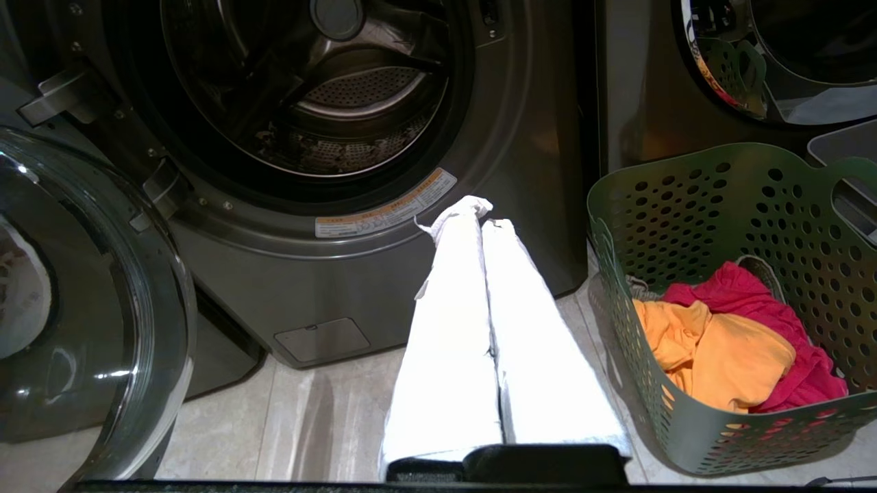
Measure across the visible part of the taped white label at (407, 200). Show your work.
True size ≈ 23.8 cm
Endpoints: (317, 237), (456, 180)
Apparent size = √((456 - 317)² + (237 - 180)²) = 150 px
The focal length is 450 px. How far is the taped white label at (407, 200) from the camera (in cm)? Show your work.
Distance = focal length · true size / apparent size = 450 · 23.8 / 150 = 71.4 cm
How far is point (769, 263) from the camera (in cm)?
66.4
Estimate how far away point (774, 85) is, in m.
0.56
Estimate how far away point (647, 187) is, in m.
0.67
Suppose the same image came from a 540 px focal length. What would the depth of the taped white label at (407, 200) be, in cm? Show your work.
Distance = focal length · true size / apparent size = 540 · 23.8 / 150 = 85.7 cm
